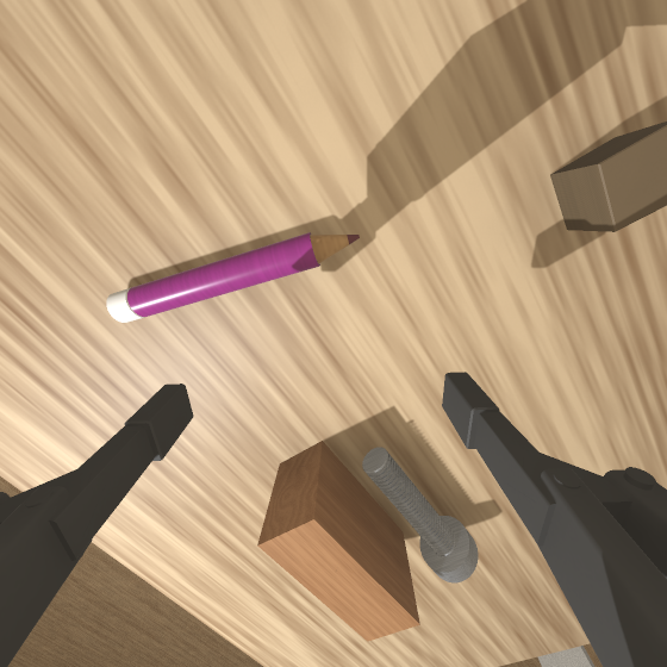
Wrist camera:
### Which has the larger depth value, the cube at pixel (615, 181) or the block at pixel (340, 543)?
The block.

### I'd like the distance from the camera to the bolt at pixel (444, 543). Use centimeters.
20.0cm.

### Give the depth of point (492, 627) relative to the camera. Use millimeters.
281mm.

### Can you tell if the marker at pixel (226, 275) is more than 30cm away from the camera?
No.

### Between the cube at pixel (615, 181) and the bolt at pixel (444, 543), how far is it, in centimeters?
22.6cm.

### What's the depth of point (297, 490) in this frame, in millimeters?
179mm.

